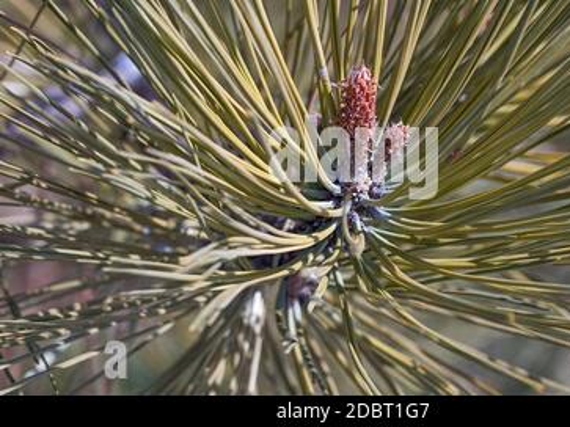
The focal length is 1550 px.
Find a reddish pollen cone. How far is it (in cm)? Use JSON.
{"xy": [358, 99], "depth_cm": 47.9}
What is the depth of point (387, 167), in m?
0.492
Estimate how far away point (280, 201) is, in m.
0.468
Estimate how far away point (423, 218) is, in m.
0.487
